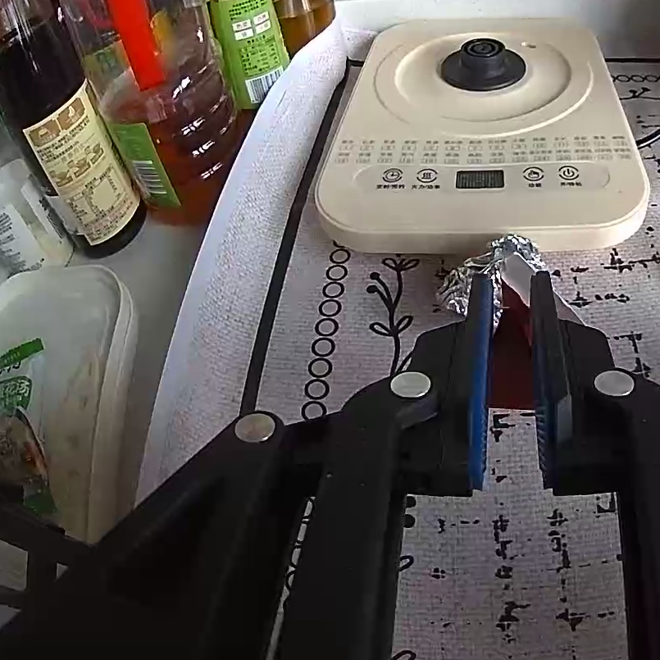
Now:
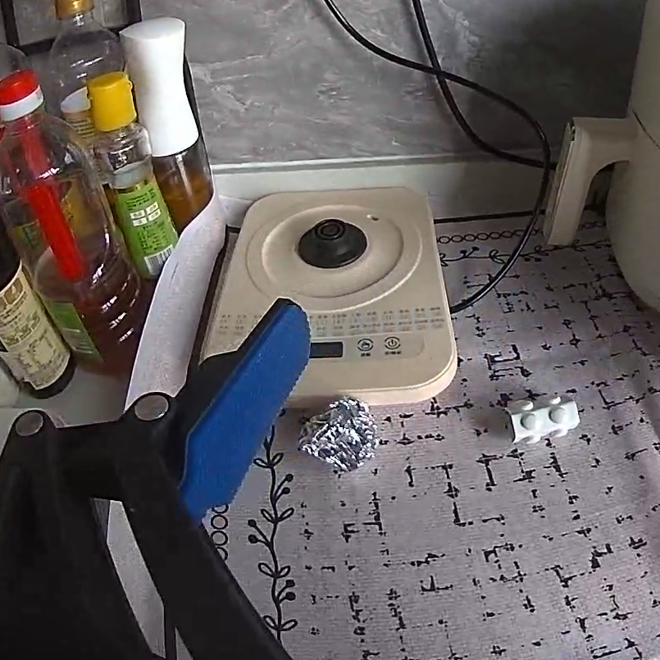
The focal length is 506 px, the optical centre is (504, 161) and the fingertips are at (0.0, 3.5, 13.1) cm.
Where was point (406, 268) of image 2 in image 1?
[576, 94]
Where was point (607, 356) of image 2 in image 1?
out of view
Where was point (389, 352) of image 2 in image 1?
[566, 183]
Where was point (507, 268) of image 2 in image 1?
out of view
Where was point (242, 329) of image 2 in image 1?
[368, 156]
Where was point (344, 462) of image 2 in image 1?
[506, 323]
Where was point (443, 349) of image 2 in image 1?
[633, 182]
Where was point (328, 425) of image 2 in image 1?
[489, 270]
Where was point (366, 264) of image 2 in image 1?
[528, 88]
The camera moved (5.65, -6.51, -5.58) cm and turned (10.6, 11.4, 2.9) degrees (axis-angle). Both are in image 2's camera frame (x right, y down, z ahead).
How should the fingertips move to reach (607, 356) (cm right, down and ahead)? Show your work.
Match in image 1: out of view, so can't triangulate
Depth by eye ≈ 34.7 cm
Right of the camera ≈ 7.5 cm
Down from the camera ≈ 14.3 cm
From the fingertips = (right, down, depth) − fingertips = (7.5, 14.3, 34.7) − (0.0, 3.5, 13.1) = (7.5, 10.8, 21.6) cm
Would closing now pinch that exact spot? no
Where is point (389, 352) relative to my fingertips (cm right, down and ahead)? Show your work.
Match in image 1: (566, 183)
Lens distortion: too large to triangulate
Depth by eye ≈ 30.1 cm
Right of the camera ≈ -7.4 cm
Down from the camera ≈ 12.2 cm
From the fingertips = (right, down, depth) − fingertips = (-7.4, 12.2, 30.1) − (0.0, 3.5, 13.1) = (-7.4, 8.7, 17.0) cm
Would closing now pinch that exact spot? no
